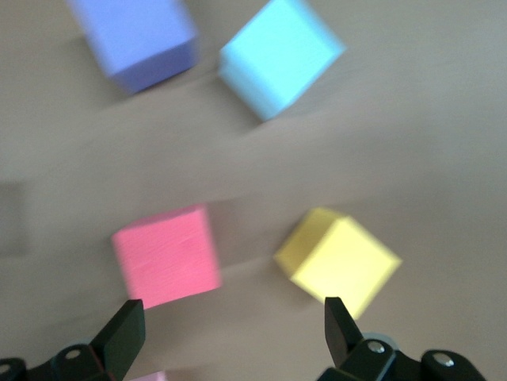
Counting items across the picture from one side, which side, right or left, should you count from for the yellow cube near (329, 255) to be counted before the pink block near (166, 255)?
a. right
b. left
a
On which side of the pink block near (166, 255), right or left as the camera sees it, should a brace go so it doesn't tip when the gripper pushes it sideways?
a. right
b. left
b
